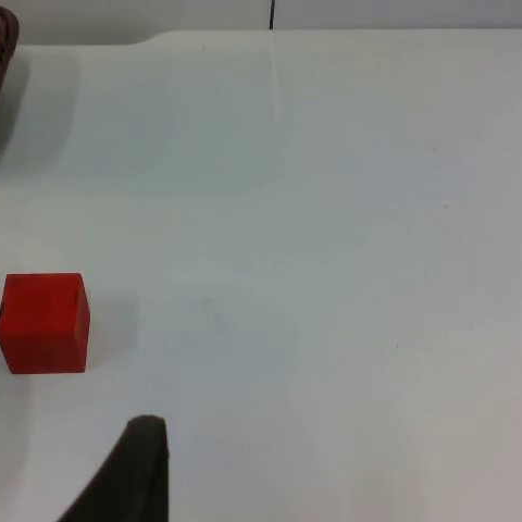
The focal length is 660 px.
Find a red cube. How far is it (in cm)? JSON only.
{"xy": [41, 334], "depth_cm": 40.2}
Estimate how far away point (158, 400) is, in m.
0.428
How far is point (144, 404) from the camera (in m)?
0.426
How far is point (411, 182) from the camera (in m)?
0.560
